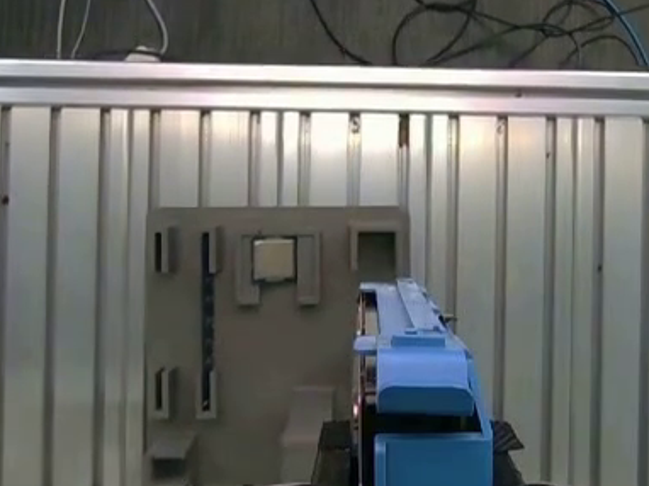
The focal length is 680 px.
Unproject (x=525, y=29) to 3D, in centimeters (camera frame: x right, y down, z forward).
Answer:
(41.6, -44.1, 134.4)

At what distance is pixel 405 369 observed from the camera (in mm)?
128

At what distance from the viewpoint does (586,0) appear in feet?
4.378

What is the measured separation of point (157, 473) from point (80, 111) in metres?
0.286

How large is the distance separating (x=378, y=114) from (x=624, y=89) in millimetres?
202

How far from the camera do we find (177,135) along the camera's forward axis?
54.4 cm

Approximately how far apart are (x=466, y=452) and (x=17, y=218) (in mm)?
511

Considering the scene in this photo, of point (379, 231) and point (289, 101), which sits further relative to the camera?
point (289, 101)

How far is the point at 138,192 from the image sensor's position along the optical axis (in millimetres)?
548

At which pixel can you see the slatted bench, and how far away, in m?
(646, 286), 0.537 m

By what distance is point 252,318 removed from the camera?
54.0cm

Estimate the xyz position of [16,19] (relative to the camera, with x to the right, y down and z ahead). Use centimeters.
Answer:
(-63.7, -46.3, 139.9)

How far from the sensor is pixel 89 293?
55.3 centimetres

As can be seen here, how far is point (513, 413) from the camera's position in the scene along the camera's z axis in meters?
0.546

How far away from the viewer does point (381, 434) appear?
12.5 centimetres

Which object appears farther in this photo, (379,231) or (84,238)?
(84,238)

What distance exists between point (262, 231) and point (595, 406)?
30.3 centimetres

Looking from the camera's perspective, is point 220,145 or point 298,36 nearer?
point 220,145
